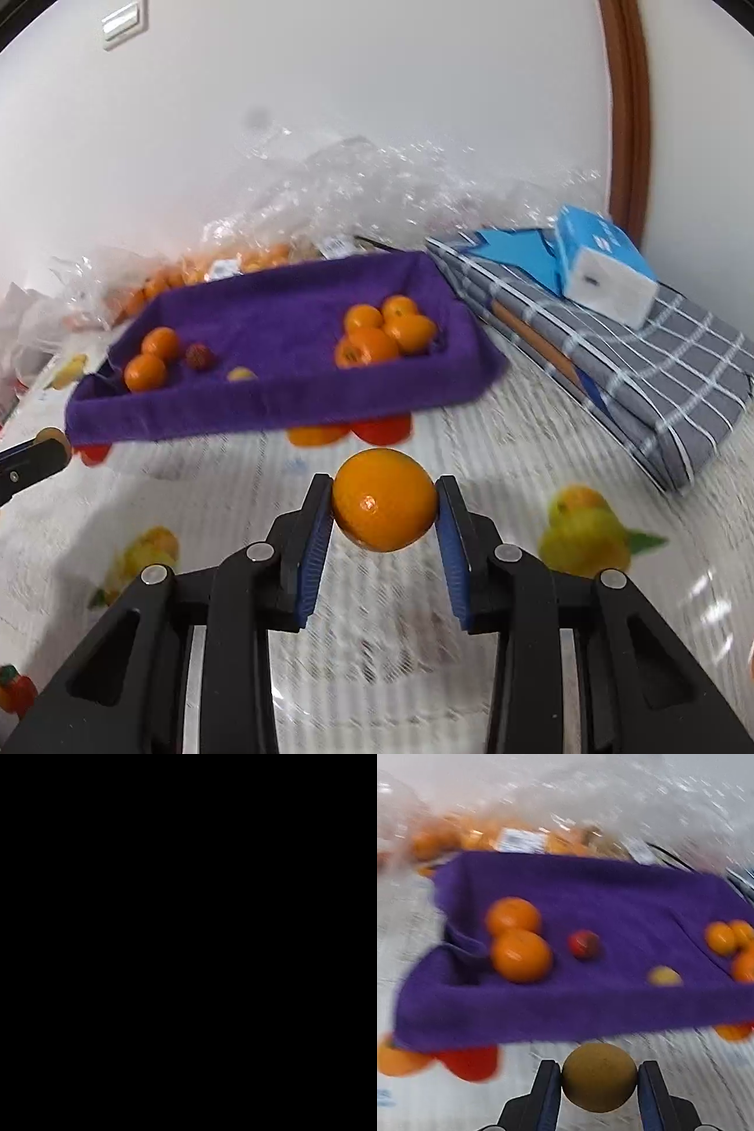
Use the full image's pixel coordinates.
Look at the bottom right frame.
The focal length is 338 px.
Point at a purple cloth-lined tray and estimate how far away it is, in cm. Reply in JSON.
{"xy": [549, 1021], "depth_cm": 20.4}
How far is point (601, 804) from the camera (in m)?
0.43
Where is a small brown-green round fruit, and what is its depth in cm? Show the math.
Location: (599, 1085)
Edges: (599, 1042), (599, 1113)
Apparent size = 1113 - 1042 = 71 px
Actual size ~ 2.6 cm
Depth = focal length * actual size / apparent size = 338 * 2.6 / 71 = 12.4 cm
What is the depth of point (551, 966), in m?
0.26
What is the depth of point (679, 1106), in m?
0.09
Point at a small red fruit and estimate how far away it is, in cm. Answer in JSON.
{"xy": [585, 944], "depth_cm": 26.3}
